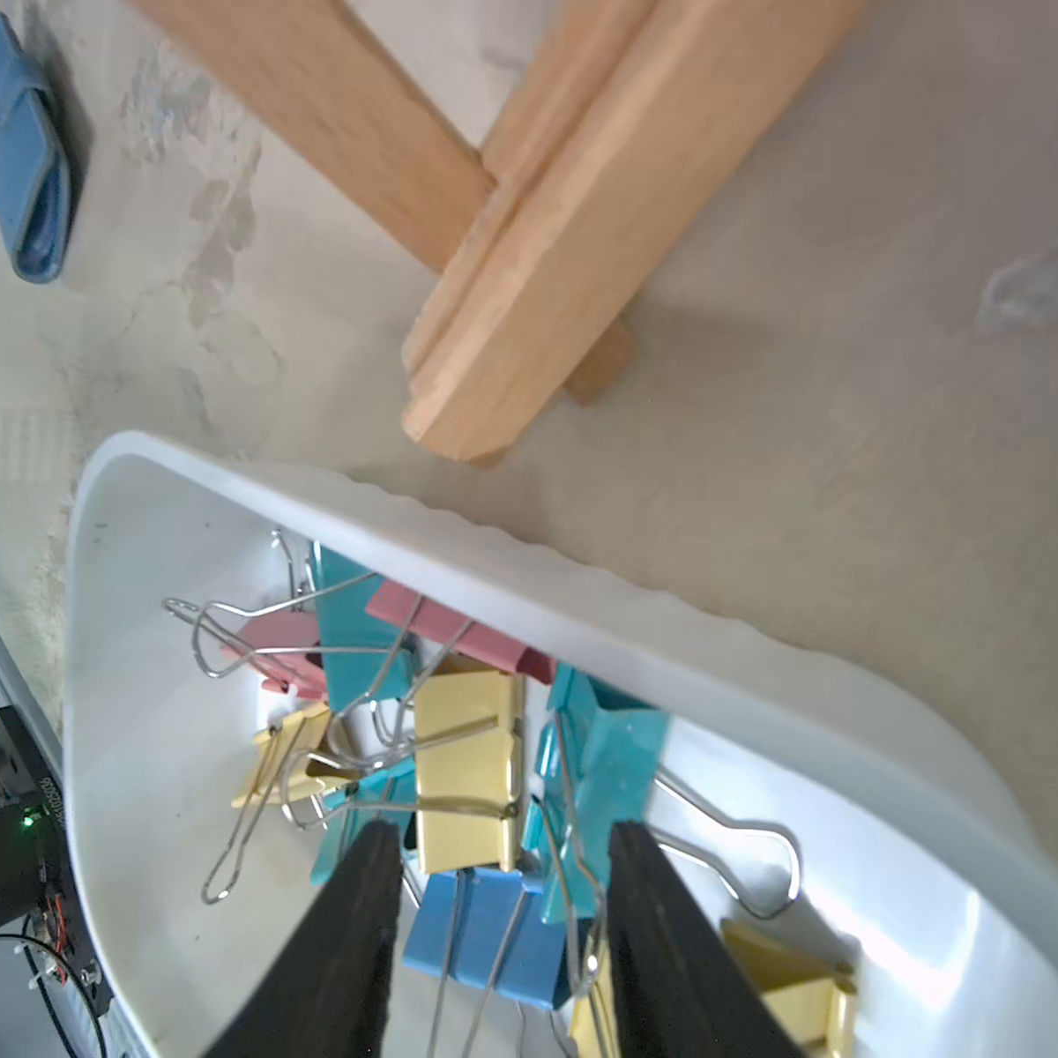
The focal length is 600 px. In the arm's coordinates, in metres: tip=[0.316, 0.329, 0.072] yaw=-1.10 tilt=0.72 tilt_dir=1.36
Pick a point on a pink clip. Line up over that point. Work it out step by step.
Pink clip: at (434, 622)
Where the gripper would land: (621, 763)
Gap right in the picture: about -0.049 m
Gap up in the picture: about 0.026 m
Picture right, in the arm's axes = (cos(yaw), sin(yaw)) = (cos(-1.10), sin(-1.10)) = (0.454, -0.891)
Picture up, in the arm's axes = (-sin(yaw), cos(yaw)) = (0.891, 0.454)
Move = gap right * picture right + gap up * picture up = -0.049 * (0.454, -0.891) + 0.026 * (0.891, 0.454) = (0.001, 0.055) m
New position = tip + move = (0.316, 0.329) + (0.001, 0.055) = (0.317, 0.384) m
Distance to move = sqrt(0.001^2 + 0.055^2) = 0.055 m
Lined up to begin with (within 0.02 m)? 0.055 >= 0.02, so no
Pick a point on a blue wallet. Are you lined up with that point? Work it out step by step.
Blue wallet: at (16, 141)
Where the gripper would land: (621, 763)
Gap right in the picture: about -0.325 m
Gap up in the picture: about 0.221 m
Picture right, in the arm's axes = (cos(yaw), sin(yaw)) = (cos(-1.10), sin(-1.10)) = (0.454, -0.891)
Picture up, in the arm's axes = (-sin(yaw), cos(yaw)) = (0.891, 0.454)
Move = gap right * picture right + gap up * picture up = -0.325 * (0.454, -0.891) + 0.221 * (0.891, 0.454) = (0.049, 0.390) m
New position = tip + move = (0.316, 0.329) + (0.049, 0.390) = (0.365, 0.719) m
Distance to move = sqrt(0.049^2 + 0.390^2) = 0.393 m
Lined up (within 0.02 m)? 0.393 >= 0.02, so no
